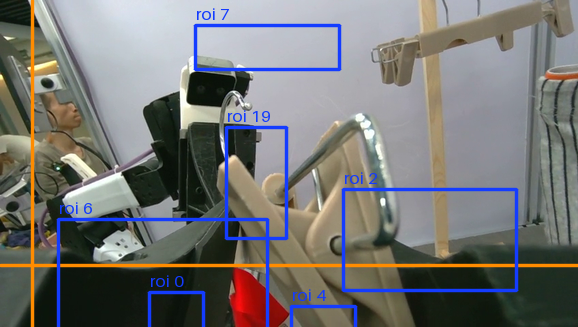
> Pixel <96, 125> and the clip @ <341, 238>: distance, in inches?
about 31.2 in
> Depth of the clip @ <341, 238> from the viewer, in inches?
about 2.9 in
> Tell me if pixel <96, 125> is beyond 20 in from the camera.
yes
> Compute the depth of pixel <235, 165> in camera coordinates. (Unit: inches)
about 3.1 in
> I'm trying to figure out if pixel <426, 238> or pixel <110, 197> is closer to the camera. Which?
pixel <110, 197>
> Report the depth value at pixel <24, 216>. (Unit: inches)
about 27.5 in
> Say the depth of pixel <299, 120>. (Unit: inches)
about 27.8 in
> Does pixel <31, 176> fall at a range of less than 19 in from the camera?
no
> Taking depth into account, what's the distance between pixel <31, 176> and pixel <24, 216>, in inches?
about 4.6 in
